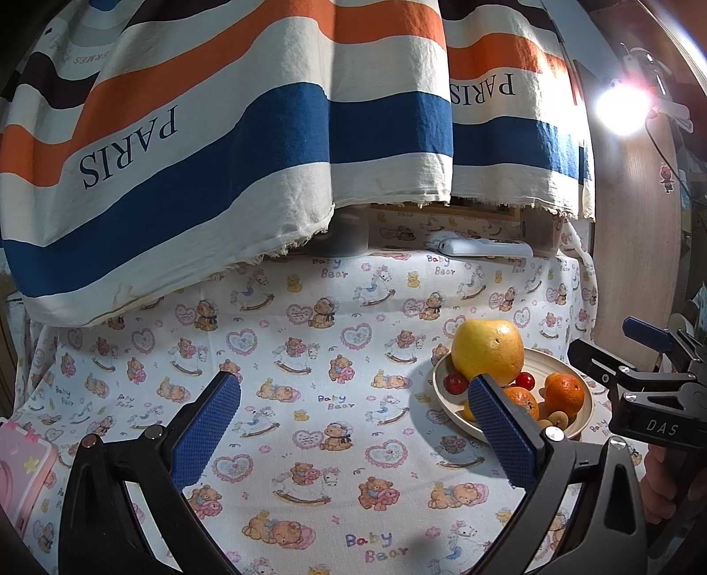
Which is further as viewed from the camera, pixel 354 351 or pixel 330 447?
pixel 354 351

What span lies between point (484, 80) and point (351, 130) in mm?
231

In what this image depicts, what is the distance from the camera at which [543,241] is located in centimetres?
36.7

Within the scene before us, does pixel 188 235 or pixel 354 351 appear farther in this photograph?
pixel 354 351

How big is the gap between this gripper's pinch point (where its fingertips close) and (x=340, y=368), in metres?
0.19

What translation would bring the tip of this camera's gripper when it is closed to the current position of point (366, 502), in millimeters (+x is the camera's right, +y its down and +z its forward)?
(11, 115, 23)

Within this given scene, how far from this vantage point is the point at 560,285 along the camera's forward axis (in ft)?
1.18

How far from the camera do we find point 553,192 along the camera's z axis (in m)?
0.25

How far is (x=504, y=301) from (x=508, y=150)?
8.23 inches

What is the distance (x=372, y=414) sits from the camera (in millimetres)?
254

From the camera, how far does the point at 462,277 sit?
0.32 metres

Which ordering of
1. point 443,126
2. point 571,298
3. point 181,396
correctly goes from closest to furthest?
1. point 443,126
2. point 181,396
3. point 571,298

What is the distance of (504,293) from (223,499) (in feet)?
1.32

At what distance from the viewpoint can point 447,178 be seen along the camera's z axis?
23.7 centimetres

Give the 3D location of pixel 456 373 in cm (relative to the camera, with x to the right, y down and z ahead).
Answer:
(11.5, 8.6, 27.5)

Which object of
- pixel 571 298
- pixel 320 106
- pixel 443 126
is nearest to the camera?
pixel 320 106

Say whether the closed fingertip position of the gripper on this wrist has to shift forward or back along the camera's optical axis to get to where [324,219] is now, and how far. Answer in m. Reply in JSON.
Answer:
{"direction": "forward", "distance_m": 0.055}

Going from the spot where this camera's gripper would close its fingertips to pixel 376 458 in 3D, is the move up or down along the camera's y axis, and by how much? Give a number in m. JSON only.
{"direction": "down", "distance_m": 0.102}

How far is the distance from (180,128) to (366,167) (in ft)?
0.60

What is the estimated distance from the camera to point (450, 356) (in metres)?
0.32

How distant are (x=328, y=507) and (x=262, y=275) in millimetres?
223

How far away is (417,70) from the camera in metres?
0.19

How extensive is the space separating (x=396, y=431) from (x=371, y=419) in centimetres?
2.9

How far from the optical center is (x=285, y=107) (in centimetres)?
14.7

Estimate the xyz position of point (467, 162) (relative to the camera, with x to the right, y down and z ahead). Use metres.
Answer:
(0.165, -0.189, 0.331)

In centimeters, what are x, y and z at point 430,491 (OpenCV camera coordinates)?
(5.9, 14.8, 15.9)

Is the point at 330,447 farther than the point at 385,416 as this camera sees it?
No
